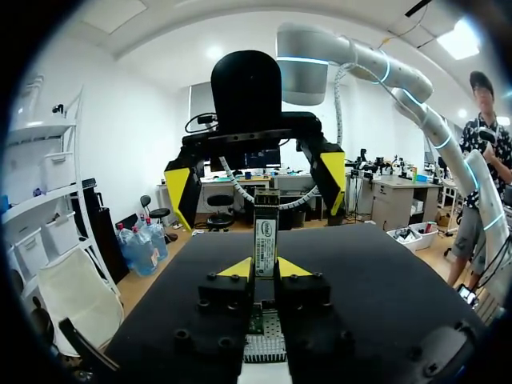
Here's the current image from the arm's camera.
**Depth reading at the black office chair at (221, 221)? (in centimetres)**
Around 220.4 cm

